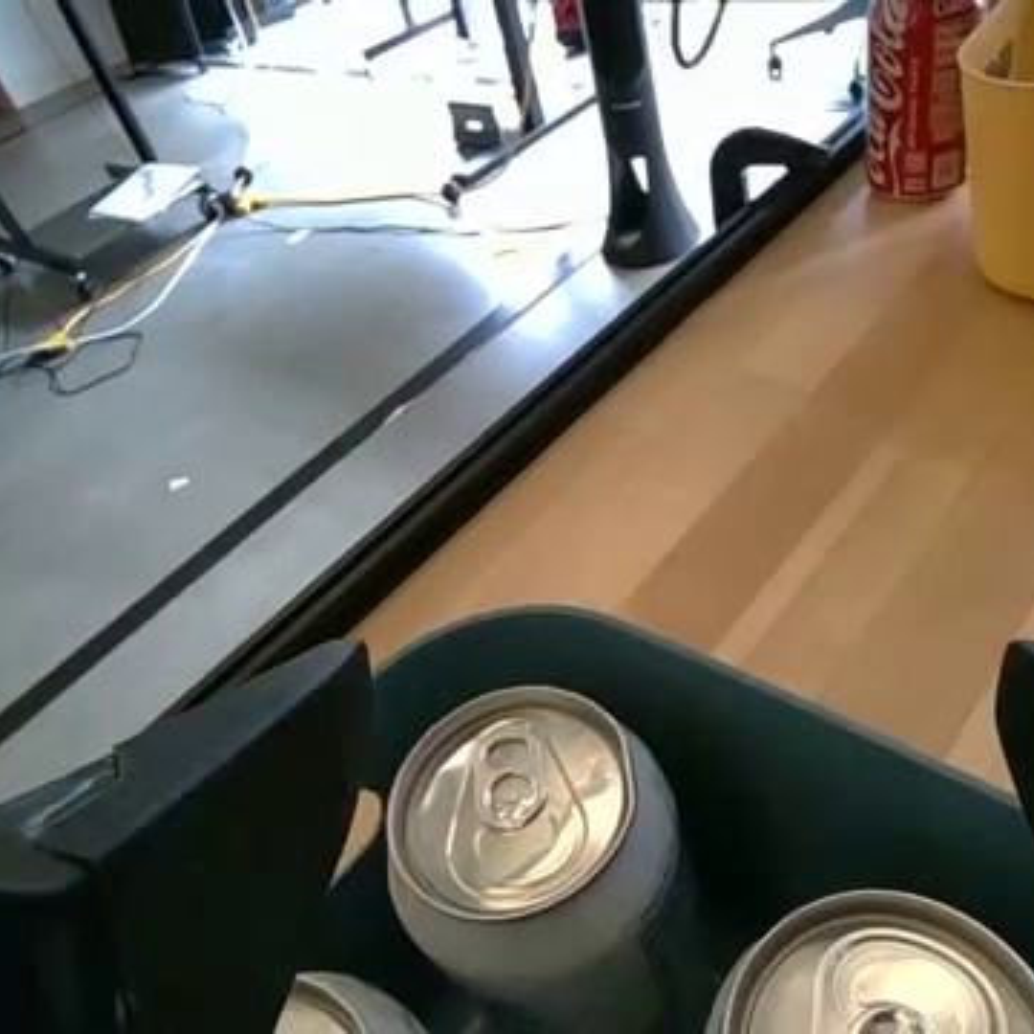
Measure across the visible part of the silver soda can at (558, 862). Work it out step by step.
Physical size ≈ 5.9 cm
Edges: (393, 884), (675, 847)
Apparent size = √((675 - 393)² + (884 - 847)²) = 284 px
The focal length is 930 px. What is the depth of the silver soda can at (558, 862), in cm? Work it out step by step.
Distance = focal length × physical size / apparent size = 930 × 5.9 / 284 = 19.3 cm
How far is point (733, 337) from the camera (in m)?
0.528
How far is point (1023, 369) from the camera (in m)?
0.454
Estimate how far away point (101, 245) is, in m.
3.222
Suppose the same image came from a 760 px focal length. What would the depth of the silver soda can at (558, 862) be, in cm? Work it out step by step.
Distance = focal length × physical size / apparent size = 760 × 5.9 / 284 = 15.8 cm
